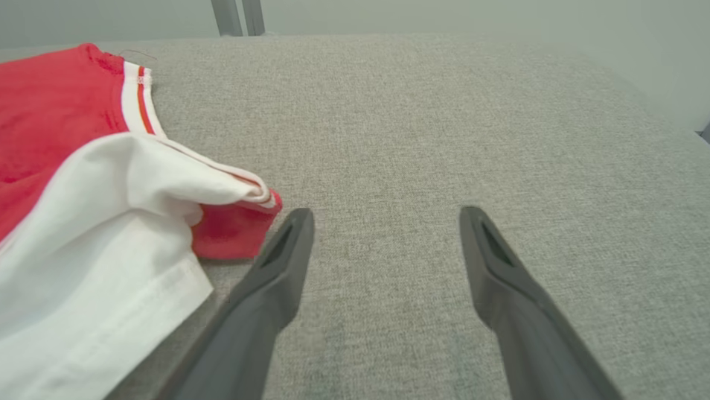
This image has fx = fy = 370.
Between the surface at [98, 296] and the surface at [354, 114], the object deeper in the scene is the surface at [354, 114].
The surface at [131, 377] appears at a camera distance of 13.0cm.
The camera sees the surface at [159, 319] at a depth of 12.3cm.
